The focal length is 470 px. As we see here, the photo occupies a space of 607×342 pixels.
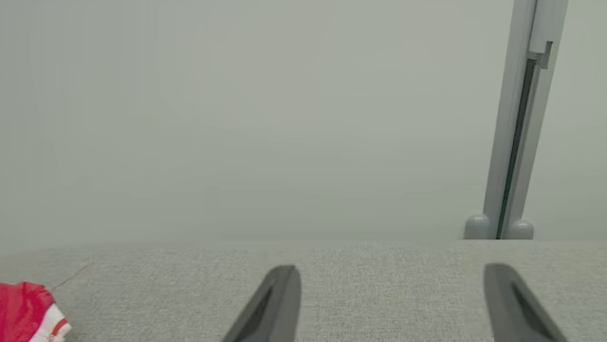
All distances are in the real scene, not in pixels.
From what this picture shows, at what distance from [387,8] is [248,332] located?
1.977 ft

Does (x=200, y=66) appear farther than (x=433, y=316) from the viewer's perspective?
Yes

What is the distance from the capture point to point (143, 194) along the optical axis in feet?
2.515

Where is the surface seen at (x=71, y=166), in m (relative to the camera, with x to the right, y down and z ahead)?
(-0.330, -0.002, 0.763)

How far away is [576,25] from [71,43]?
654 mm

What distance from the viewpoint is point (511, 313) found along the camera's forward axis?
0.263 feet

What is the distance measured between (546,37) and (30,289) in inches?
24.22

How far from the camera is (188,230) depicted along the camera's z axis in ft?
2.552

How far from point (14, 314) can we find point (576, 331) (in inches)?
13.20

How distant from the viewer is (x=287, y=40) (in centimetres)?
65.7

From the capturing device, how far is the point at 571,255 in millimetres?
367

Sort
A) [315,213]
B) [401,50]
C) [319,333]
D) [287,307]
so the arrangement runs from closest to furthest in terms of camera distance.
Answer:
[287,307]
[319,333]
[401,50]
[315,213]

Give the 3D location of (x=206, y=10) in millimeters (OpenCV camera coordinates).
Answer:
(-117, -198, 659)

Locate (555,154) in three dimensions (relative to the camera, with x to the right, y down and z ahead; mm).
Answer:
(369, -30, 645)

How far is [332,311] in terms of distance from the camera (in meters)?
0.308

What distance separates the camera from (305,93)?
2.231ft

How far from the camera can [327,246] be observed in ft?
1.338

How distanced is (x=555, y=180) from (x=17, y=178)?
0.801 meters

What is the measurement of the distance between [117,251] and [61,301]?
8.5 centimetres

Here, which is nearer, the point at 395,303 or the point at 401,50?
the point at 395,303

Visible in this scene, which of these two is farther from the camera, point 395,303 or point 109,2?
point 109,2

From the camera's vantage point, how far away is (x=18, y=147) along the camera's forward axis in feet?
2.495

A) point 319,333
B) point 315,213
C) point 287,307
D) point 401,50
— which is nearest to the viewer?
point 287,307
